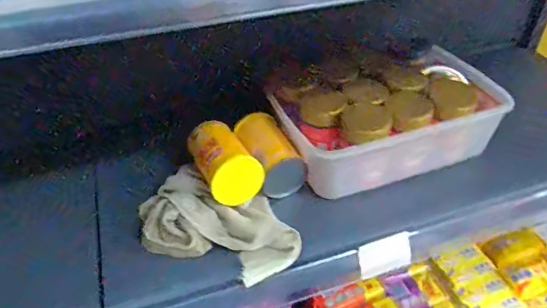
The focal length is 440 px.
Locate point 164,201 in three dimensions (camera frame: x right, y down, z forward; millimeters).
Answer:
(-136, 59, 550)

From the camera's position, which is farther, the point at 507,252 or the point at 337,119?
the point at 507,252

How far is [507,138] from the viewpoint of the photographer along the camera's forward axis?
105.2 cm

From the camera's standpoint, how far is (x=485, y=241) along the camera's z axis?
0.867 metres

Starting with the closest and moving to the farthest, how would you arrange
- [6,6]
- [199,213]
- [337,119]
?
[6,6] → [199,213] → [337,119]

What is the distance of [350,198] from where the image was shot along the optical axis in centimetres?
62.9

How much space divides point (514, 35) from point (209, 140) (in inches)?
27.80

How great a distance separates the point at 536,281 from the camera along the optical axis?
800 mm

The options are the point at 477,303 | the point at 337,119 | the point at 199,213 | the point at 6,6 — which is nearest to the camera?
the point at 6,6

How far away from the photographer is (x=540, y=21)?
0.918 m

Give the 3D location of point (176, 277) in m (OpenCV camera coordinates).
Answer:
(-0.115, 0.148, 0.526)

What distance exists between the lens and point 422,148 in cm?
58.6

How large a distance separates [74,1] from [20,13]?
3.1 cm

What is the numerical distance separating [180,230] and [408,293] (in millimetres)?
475

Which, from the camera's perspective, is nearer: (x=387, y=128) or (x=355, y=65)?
(x=387, y=128)

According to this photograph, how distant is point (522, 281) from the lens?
80.0 centimetres

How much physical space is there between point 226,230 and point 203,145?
0.396 ft

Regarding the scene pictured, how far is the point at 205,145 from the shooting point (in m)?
0.584

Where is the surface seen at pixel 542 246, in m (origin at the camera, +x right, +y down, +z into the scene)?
(0.517, 0.178, 0.848)

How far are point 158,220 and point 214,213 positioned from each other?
0.226 ft

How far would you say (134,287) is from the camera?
507 millimetres

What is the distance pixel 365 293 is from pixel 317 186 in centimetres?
24.6
